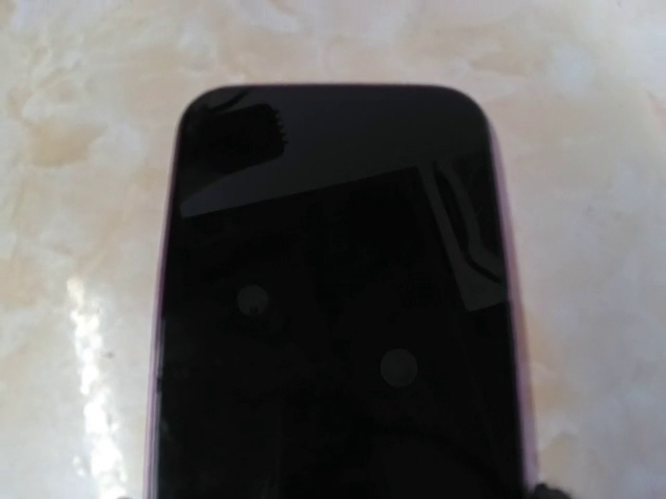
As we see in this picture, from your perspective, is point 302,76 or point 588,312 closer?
point 588,312

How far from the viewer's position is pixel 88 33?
0.448 feet

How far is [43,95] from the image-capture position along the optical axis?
5.12 inches

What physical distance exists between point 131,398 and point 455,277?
7.1cm

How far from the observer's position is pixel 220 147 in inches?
4.51

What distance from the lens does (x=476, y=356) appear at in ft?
0.331

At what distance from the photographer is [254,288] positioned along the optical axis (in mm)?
104

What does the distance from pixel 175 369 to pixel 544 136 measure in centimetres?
10.0

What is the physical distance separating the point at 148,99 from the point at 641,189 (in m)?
0.125

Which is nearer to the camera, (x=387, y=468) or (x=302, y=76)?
(x=387, y=468)

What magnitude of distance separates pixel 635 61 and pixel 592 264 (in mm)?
64

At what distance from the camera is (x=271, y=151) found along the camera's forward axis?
0.114 m

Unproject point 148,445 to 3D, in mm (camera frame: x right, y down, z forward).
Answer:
(-35, 38, 97)

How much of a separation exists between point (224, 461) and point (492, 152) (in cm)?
8.6

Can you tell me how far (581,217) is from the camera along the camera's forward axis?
0.115m

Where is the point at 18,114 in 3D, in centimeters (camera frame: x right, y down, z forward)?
(-8.3, -3.6, 12.8)

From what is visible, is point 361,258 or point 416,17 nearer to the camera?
point 361,258

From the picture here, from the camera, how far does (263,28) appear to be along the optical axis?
13.5cm

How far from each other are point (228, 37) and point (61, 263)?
0.235 ft

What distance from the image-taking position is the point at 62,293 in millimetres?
112

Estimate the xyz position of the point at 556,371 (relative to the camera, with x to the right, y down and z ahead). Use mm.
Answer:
(48, 25, 104)
